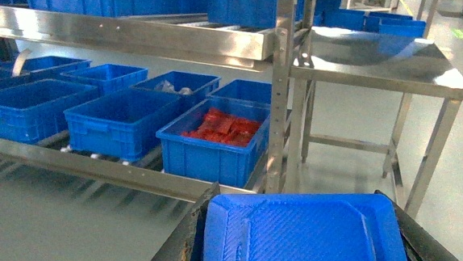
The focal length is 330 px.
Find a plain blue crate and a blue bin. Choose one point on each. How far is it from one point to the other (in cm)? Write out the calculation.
Plain blue crate: pixel (192, 157), depth ≈ 118.2 cm
Blue bin: pixel (280, 252), depth ≈ 6.8 cm
Gap in the image plane ≈ 27.5 cm
Depth gap = 118.2 − 6.8 = 111.4 cm
Distance = √(gap in the image plane² + depth gap²) = √(27.5² + 111.4²) = 114.7 cm
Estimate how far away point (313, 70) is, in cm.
104.0
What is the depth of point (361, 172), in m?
1.903
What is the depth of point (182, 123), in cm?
133.6
